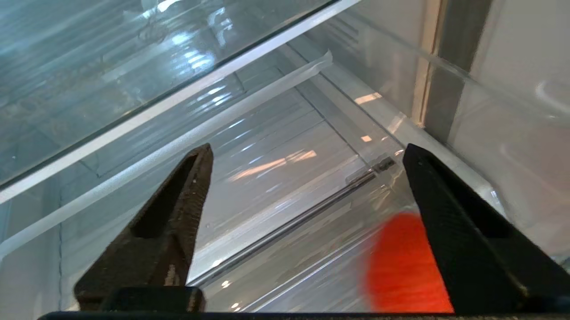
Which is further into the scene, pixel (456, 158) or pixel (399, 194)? Pixel (399, 194)
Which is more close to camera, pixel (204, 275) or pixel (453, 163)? Pixel (453, 163)
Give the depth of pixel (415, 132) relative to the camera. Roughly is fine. Approximately 28 cm
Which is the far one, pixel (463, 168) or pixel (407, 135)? Pixel (407, 135)
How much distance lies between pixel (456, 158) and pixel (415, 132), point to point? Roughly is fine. Approximately 5 cm
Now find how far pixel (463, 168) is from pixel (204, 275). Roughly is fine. Approximately 28 cm
